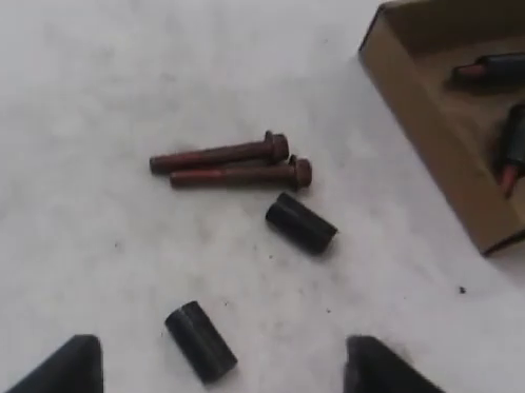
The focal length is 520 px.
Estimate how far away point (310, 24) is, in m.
0.340
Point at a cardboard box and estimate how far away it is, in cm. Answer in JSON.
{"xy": [417, 39], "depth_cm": 33.6}
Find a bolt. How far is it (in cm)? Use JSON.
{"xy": [272, 150], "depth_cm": 27.4}
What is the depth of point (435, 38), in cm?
34.1
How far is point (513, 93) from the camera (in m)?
0.335
